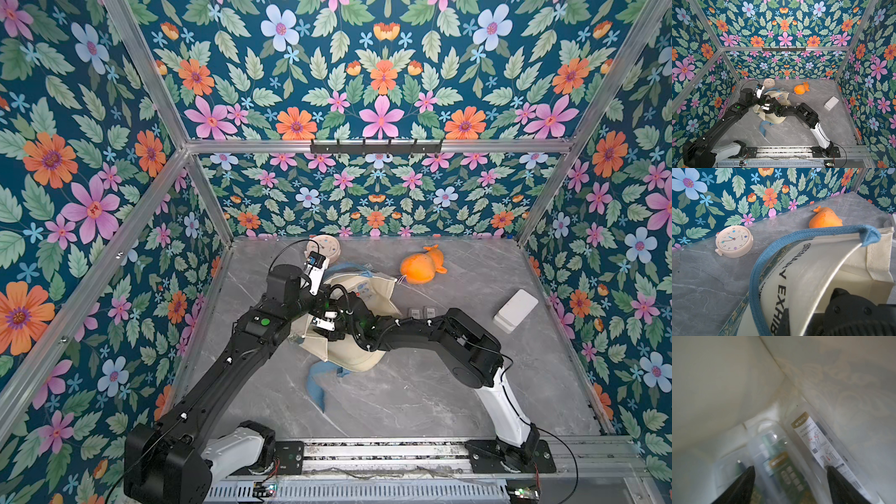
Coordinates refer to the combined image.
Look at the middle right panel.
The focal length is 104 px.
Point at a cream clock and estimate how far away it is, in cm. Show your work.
Position in the image: (733, 240)
Endpoints: (733, 258), (736, 225)
Size in pixels = √((736 - 733)² + (258 - 225)²) = 33 px
Physical size ≈ 12.7 cm
Depth = focal length · physical size / size in pixels = 104 · 12.7 / 33 = 40.0 cm
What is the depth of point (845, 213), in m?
0.57
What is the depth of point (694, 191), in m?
0.33
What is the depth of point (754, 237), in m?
0.45
